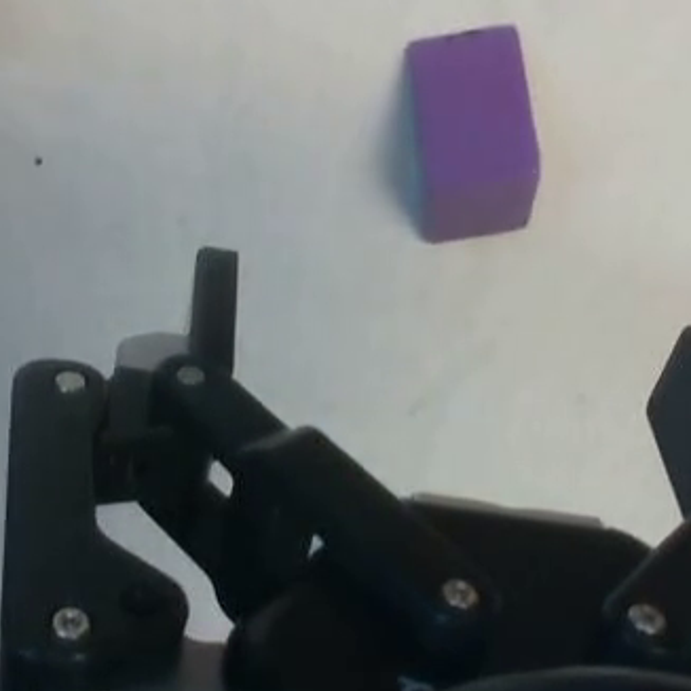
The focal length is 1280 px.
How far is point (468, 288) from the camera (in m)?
0.378
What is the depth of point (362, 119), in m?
0.347
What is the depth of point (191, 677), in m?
0.147
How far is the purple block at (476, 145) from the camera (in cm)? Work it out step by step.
Actual size ≈ 5.4 cm
Edges: (466, 31), (485, 233)
Size in the image = √((485 − 466)² + (233 − 31)²) = 203 px
Distance from the camera = focal length × actual size ÷ size in the image = 1280 × 5.4 ÷ 203 = 34.0 cm
